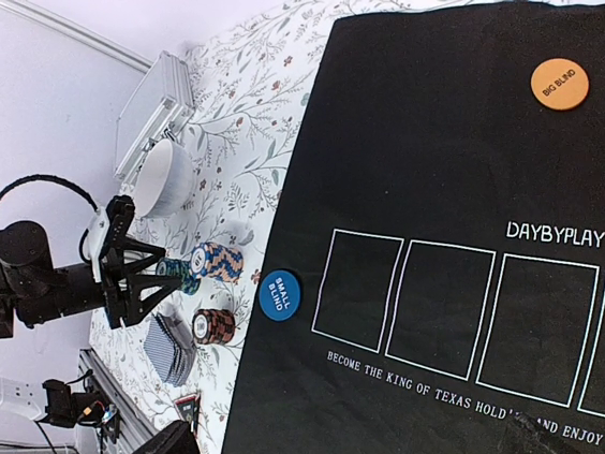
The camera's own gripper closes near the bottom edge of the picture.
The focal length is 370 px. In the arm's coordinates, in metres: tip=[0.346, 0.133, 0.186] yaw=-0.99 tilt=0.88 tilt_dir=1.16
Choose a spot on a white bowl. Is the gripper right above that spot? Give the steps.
White bowl: pixel (166, 177)
Where the gripper would land: (488, 381)
Error right in the image ≈ -0.357 m
Error up in the image ≈ 0.244 m
Image right, in the arm's axes = (cos(yaw), sin(yaw)) = (cos(-0.99), sin(-0.99)) = (0.549, -0.836)
Image up, in the arm's axes = (-sin(yaw), cos(yaw)) = (0.836, 0.549)
Move = error right × image right + error up × image up = -0.357 × (0.549, -0.836) + 0.244 × (0.836, 0.549) = (0.008, 0.432) m
Target = tip + move = (0.346, 0.133) + (0.008, 0.432) = (0.354, 0.565) m
Distance to move = √(0.008² + 0.432²) = 0.432 m
Lined up (within 0.02 m)? 0.432 ≥ 0.02, so no
